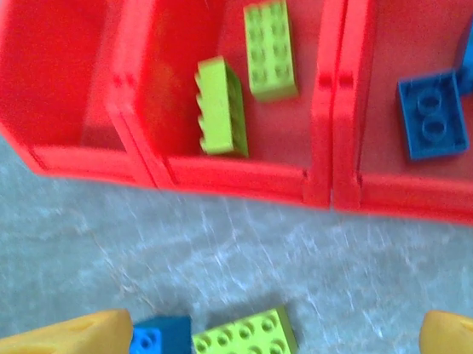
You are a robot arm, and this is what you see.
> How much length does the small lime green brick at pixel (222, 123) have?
Roughly 2.7 in at its longest.
